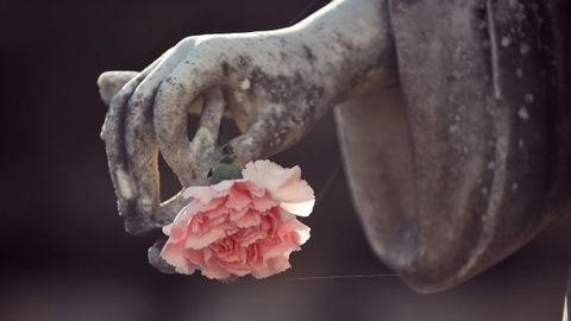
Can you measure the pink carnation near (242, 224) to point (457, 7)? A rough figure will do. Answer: 20 cm.
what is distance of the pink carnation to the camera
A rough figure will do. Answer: 103 cm.
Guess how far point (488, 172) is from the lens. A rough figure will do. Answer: 118 cm.
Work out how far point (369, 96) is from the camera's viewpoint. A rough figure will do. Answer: 123 cm.
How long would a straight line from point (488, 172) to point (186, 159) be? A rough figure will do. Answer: 15 cm.
